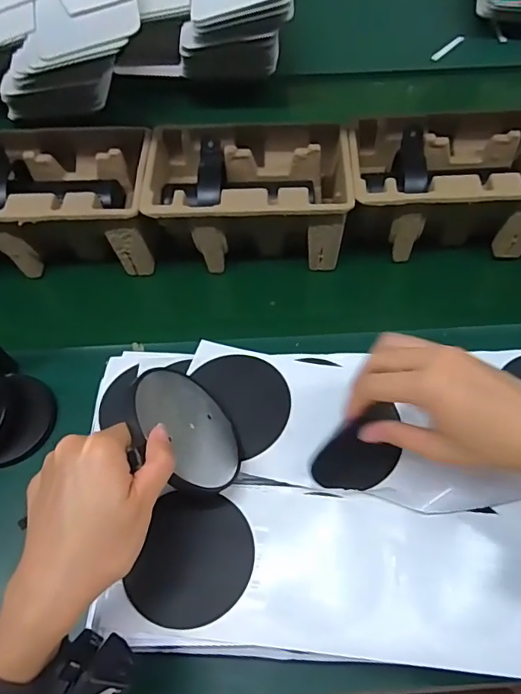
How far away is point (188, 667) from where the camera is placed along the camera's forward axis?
0.386 metres

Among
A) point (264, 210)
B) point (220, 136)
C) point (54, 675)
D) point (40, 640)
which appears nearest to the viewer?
point (40, 640)

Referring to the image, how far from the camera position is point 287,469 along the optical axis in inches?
14.43

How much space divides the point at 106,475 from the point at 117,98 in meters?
0.953

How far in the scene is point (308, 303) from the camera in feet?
2.058

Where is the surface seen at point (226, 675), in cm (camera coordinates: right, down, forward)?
(-2.9, 27.9, 38.4)

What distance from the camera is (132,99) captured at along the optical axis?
40.13 inches

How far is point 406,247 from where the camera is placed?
1.918 ft

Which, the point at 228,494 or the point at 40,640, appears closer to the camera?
the point at 40,640

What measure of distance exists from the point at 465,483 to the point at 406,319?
321 mm

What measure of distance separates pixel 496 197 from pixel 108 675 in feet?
1.760

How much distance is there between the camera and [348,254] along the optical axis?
61.0cm

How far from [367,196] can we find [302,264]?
0.422ft

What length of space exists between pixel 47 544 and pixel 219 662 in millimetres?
222

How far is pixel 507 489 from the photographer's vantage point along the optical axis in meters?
0.342

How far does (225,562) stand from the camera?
1.105ft

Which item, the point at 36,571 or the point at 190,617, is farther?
the point at 190,617

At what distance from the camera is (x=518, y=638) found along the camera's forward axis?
29.7 centimetres

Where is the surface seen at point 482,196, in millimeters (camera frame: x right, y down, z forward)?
(232, -155, 501)

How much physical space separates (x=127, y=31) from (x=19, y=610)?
2.380ft

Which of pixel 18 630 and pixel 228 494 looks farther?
pixel 228 494

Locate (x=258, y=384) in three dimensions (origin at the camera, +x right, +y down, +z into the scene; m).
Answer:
(-0.001, 0.037, 0.448)

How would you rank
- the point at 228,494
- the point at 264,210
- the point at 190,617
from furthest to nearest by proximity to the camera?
the point at 264,210 → the point at 228,494 → the point at 190,617
